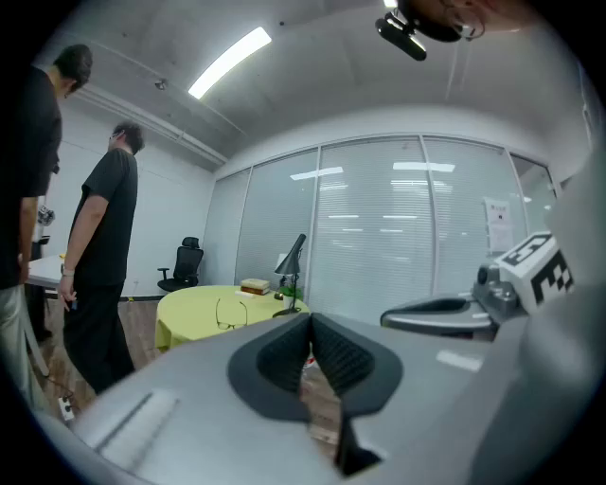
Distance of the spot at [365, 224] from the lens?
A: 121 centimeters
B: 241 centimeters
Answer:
A
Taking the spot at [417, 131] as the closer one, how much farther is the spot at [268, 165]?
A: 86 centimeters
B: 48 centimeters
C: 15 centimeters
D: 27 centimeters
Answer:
A
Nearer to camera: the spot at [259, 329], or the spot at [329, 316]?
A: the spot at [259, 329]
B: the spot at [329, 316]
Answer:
A
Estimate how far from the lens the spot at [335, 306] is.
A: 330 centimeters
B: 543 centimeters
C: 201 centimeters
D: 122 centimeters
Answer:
D
